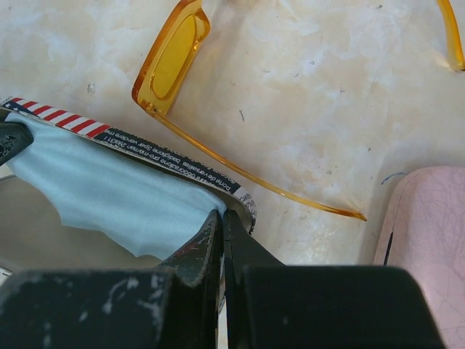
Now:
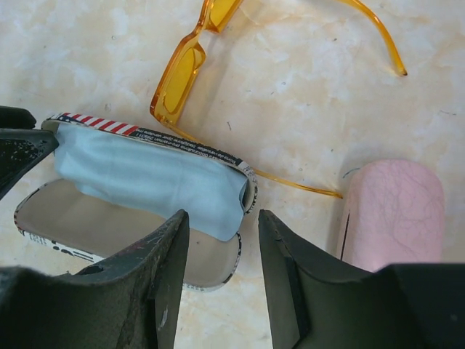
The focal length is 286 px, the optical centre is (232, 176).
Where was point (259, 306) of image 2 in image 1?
hidden
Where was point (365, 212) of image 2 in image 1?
[416, 235]
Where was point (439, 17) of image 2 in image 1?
out of view
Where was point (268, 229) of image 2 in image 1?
on the gripper
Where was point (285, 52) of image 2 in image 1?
[314, 22]
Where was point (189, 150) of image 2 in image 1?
moved
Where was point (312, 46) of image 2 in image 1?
[350, 14]
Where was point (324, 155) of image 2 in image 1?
[359, 156]
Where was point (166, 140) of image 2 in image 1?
moved
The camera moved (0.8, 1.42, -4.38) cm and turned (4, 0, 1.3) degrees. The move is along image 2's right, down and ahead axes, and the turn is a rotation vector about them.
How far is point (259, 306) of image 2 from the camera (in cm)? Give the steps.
In image 1: hidden, so can't triangulate
Estimated depth: about 22.0 cm
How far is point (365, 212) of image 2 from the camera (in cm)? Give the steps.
In image 1: (416, 235)
Lens distortion: small
Without the rotation = (416, 235) rotated by (-4, 0, -1.3) degrees = (421, 252)
Shift in x = 421 - 365 = 56 px
Pixels from centre = 421 - 232 = 189 px
Depth = (focal length * move right - pixels from centre * move ahead) / shift = (286 * 0.8 - 189 * (-4.38)) / 56 = (228.8 - (-827.82)) / 56 = 1056.62 / 56 = 18.9 cm
